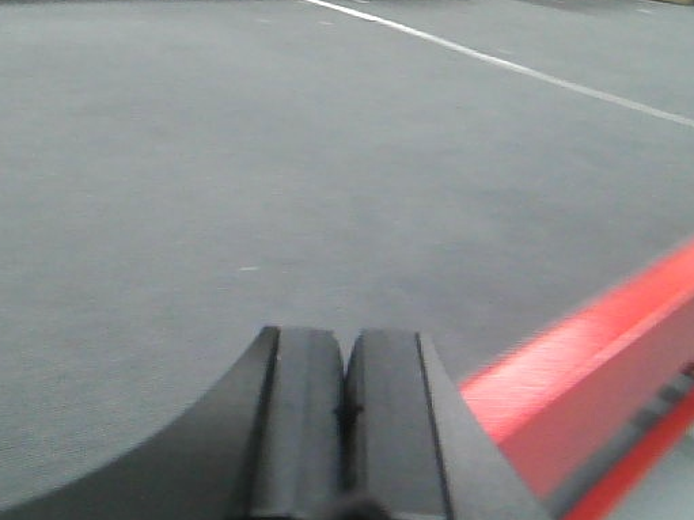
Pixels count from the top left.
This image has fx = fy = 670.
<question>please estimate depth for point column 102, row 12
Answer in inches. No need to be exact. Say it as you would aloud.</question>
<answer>Thirty-nine inches</answer>
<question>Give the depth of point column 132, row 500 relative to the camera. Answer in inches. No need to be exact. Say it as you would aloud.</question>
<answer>Three inches</answer>
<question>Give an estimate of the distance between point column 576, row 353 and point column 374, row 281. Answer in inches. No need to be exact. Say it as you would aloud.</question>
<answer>Five inches</answer>
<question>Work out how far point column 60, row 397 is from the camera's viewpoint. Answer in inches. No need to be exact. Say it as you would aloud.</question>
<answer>Eleven inches</answer>
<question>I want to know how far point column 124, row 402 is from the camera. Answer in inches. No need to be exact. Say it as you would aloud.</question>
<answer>Eleven inches</answer>
